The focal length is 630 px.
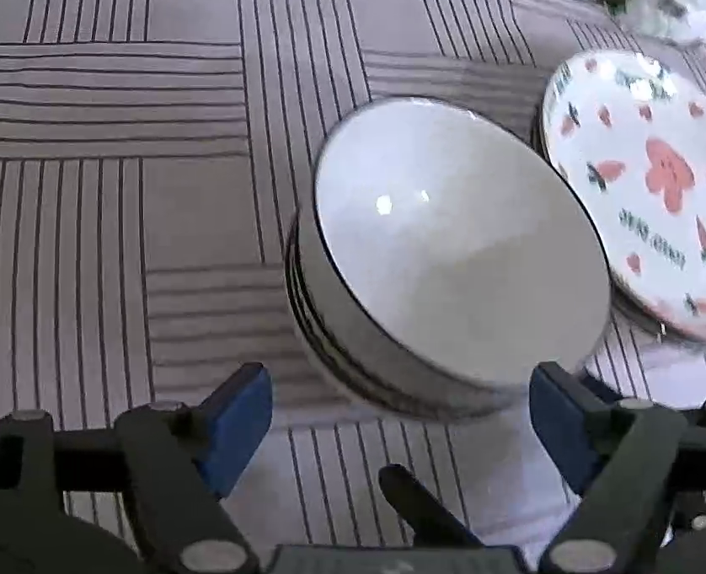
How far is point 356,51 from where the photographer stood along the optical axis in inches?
13.97

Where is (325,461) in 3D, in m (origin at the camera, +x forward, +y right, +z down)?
(0.261, -0.012, 0.074)

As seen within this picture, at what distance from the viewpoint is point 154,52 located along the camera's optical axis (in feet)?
1.03

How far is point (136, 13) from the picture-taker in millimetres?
321

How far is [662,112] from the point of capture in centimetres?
37.4

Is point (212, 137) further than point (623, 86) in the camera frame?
No

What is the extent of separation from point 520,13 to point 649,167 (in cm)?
15.2

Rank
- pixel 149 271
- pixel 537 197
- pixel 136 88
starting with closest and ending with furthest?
pixel 537 197 → pixel 149 271 → pixel 136 88

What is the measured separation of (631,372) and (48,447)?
311 mm

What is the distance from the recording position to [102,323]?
0.26m

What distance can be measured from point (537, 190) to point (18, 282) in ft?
0.73

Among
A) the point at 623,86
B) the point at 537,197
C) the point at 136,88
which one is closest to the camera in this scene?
the point at 537,197

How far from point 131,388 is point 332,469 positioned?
0.09 m

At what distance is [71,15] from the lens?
308 mm

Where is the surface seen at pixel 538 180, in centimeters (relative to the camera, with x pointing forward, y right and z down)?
(23.3, 7.2, -4.1)

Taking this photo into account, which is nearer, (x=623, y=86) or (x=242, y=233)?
(x=242, y=233)

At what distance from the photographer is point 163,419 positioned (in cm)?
9.8

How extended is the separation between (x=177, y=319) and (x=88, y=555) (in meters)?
0.21

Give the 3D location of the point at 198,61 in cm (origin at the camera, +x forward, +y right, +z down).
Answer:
(32.1, -8.6, -12.2)

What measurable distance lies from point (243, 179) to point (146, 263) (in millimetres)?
64

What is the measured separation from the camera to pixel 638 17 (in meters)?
0.44

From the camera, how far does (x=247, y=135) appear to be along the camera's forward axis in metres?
0.31

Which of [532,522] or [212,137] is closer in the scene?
[532,522]
